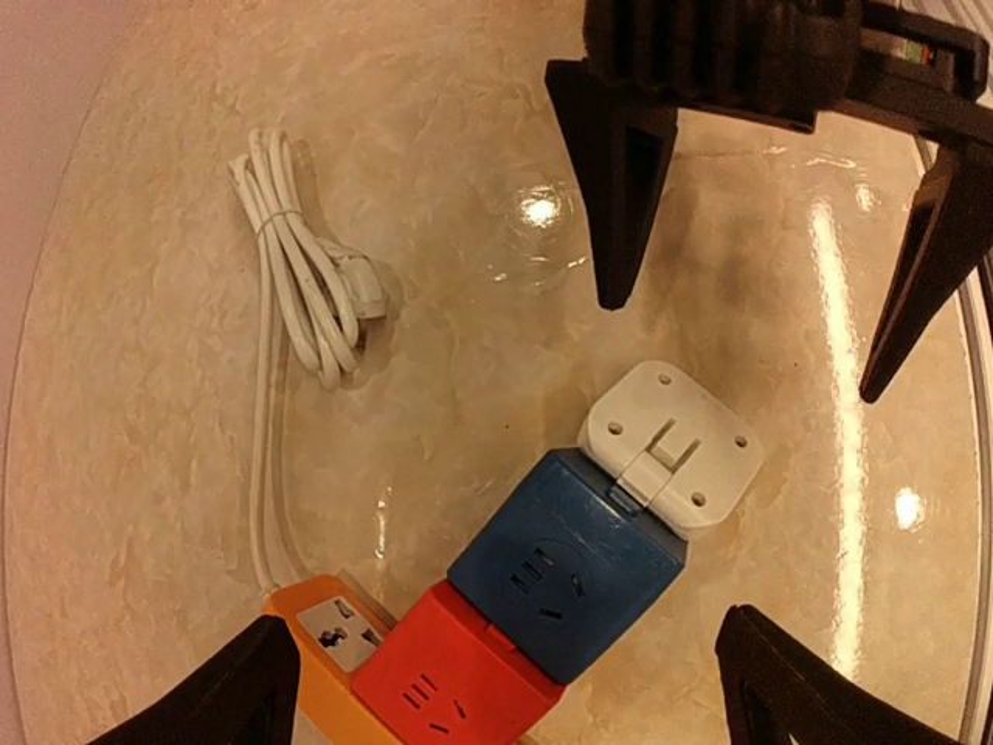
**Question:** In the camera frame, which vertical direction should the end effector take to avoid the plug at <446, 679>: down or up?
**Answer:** Up

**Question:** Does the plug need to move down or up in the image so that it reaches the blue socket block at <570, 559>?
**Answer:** Up

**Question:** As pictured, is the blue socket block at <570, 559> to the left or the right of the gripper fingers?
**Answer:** Right

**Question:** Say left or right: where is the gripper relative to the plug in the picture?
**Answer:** Right

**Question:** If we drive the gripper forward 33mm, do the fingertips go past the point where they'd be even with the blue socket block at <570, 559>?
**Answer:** No

